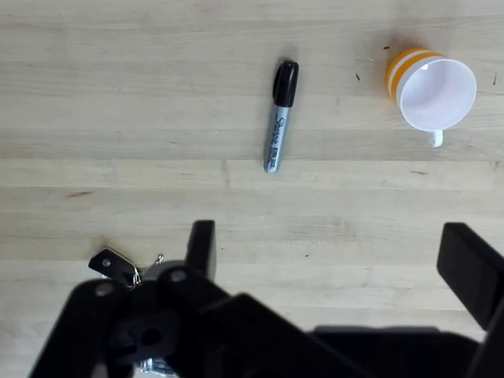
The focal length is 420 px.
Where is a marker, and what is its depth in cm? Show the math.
Position in the image: (287, 74)
Endpoints: (270, 173), (289, 60)
Apparent size = √((289 - 270)² + (173 - 60)²) = 115 px
Physical size ≈ 14.1 cm
Depth = focal length × physical size / apparent size = 420 × 14.1 / 115 = 51.5 cm
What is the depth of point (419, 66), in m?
0.408
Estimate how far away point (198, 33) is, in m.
0.471
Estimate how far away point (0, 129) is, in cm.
53.6
